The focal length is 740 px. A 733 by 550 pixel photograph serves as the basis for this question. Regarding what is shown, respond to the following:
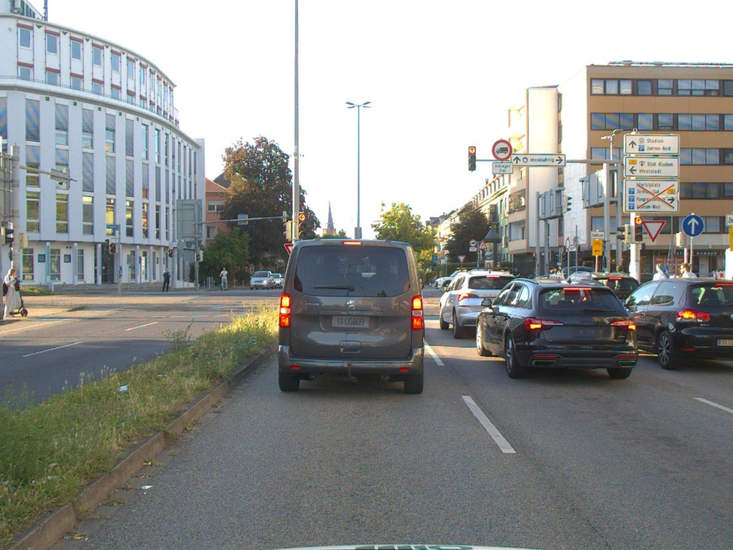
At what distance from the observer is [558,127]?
7065 cm

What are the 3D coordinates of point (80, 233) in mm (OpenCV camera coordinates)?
(-24692, -3469, 64245)

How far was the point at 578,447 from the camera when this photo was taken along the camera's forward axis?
22.0ft

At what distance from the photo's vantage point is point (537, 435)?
23.2 ft

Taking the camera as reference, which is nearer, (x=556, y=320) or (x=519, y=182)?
(x=556, y=320)

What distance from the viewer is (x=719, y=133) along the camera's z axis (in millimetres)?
63532

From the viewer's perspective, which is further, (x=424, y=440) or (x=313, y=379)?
(x=313, y=379)

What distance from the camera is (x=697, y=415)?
8.14 m

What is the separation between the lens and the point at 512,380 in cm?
1071

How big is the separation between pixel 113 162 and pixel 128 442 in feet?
215

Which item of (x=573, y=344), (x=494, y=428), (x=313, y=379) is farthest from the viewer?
(x=573, y=344)

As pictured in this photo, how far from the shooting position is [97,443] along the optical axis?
529 centimetres

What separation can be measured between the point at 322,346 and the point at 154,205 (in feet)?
222

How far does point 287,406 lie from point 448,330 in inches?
448

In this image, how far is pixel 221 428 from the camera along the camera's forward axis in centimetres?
726

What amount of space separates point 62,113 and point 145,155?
1005cm

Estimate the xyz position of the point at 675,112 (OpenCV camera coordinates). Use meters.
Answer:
(26.72, -13.37, 63.46)

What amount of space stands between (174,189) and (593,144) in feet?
141

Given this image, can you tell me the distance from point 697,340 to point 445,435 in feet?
21.2

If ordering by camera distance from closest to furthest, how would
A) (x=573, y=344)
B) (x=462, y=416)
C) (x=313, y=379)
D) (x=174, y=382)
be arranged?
(x=462, y=416), (x=174, y=382), (x=313, y=379), (x=573, y=344)

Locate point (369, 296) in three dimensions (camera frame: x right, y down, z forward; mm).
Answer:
(43, 243, 8900)

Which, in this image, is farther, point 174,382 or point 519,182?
point 519,182

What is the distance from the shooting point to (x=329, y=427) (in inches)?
286
